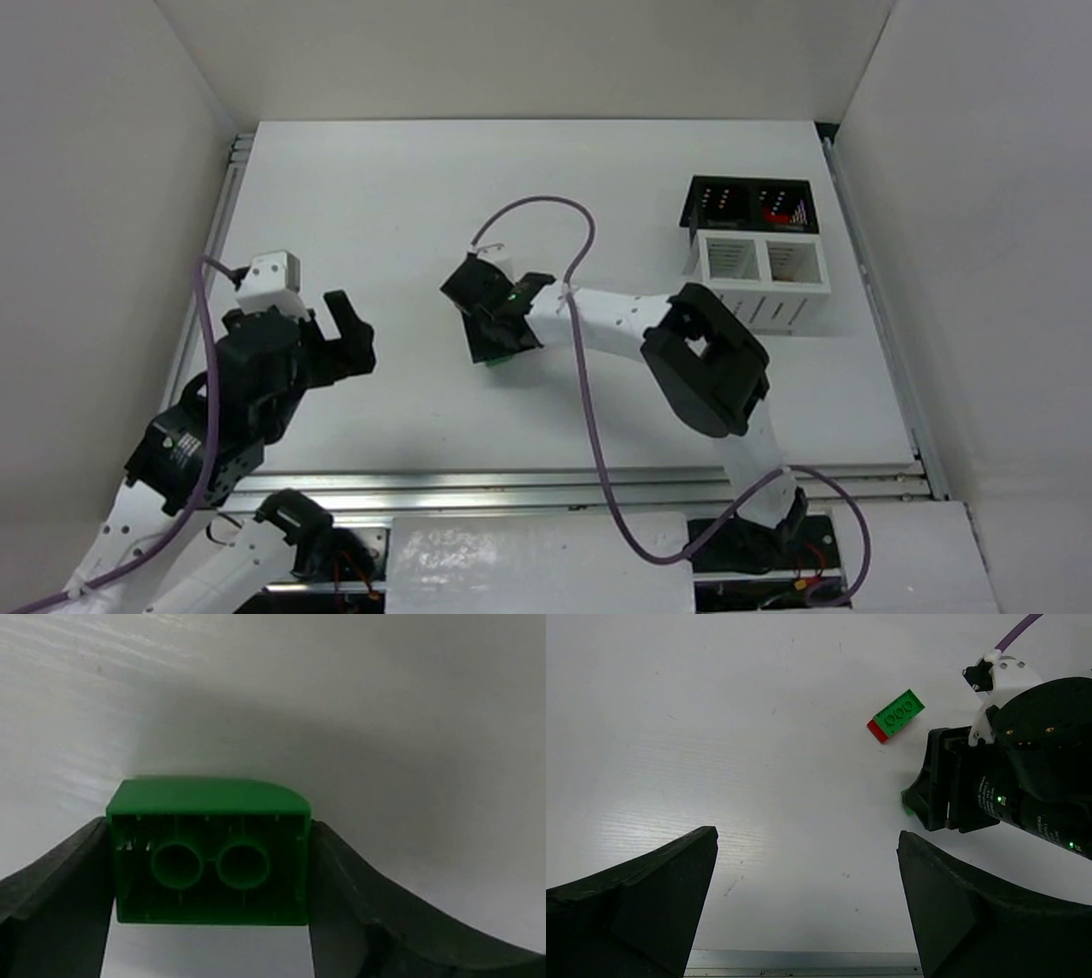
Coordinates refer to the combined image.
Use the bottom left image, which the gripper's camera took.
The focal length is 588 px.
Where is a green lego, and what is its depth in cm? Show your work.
Pixel: (211, 853)
Endpoints: (113, 850), (307, 853)
Size in pixels = √((307 − 113)² + (853 − 850)²) = 194 px
Physical size ≈ 4.6 cm
Distance = focal length × physical size / size in pixels = 588 × 4.6 / 194 = 13.9 cm
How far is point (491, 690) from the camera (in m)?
0.144
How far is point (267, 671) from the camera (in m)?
0.145
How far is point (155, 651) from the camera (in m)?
0.145
